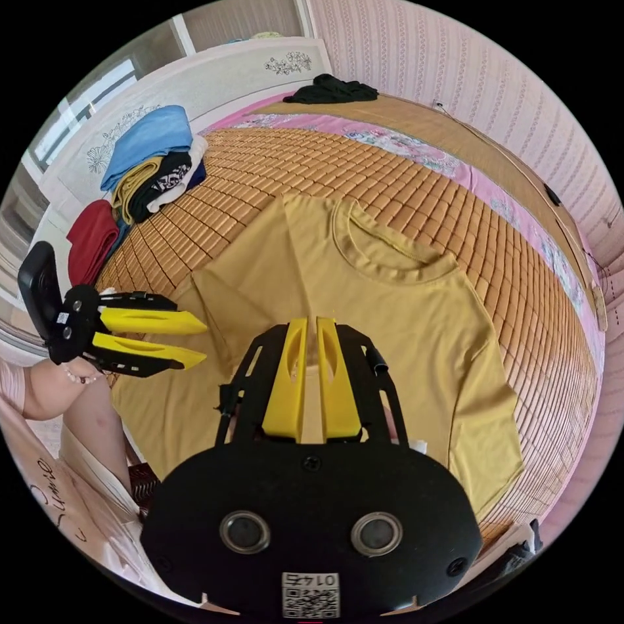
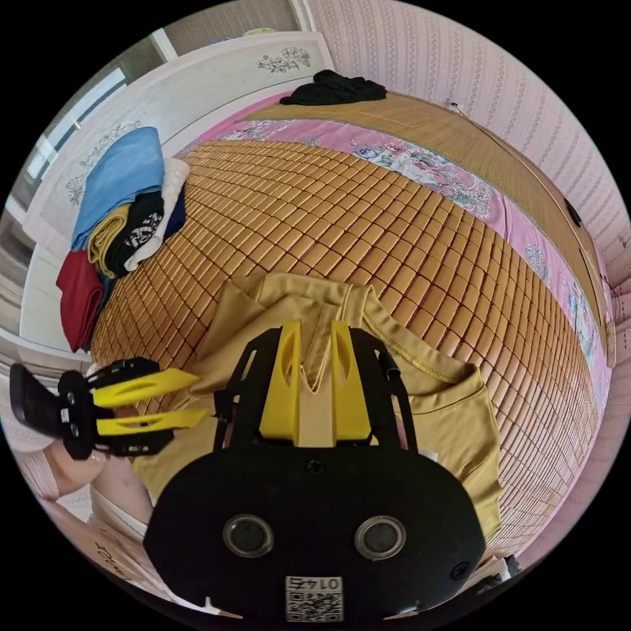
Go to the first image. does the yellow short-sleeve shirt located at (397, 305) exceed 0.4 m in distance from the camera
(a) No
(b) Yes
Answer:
a
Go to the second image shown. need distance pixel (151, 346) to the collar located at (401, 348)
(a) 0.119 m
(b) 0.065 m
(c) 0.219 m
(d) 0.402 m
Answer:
d
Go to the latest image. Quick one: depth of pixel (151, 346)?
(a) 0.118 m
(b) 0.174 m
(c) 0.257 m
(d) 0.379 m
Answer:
c
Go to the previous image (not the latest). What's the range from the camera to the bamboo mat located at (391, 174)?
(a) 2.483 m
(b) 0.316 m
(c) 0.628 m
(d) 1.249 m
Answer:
b
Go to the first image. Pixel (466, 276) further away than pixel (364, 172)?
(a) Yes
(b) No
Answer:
b
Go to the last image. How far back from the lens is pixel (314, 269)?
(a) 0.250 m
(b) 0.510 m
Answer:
a
